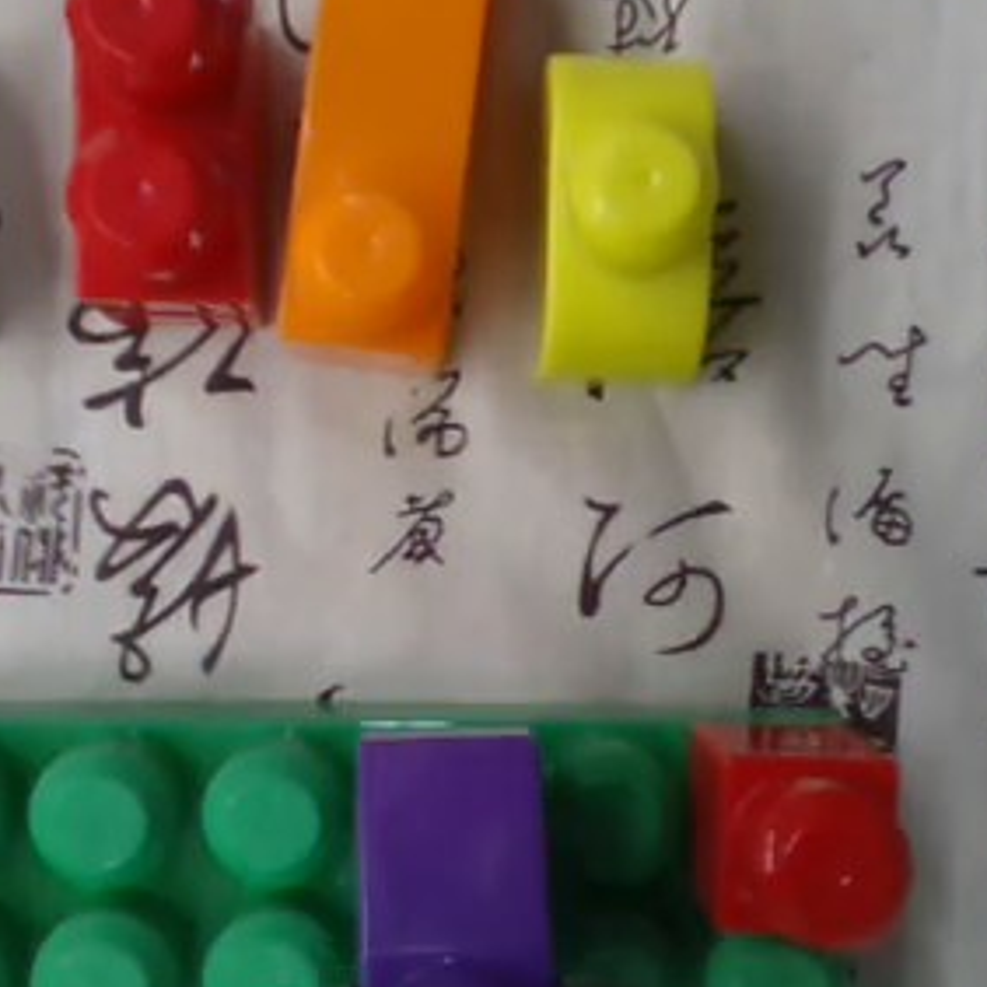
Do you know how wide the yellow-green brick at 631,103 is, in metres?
0.030 metres
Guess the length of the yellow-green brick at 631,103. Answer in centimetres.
5.9 centimetres
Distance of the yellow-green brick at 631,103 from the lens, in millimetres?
290 millimetres
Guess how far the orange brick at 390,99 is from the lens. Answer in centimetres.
28.8 centimetres
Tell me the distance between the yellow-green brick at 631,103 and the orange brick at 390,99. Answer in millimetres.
44 millimetres
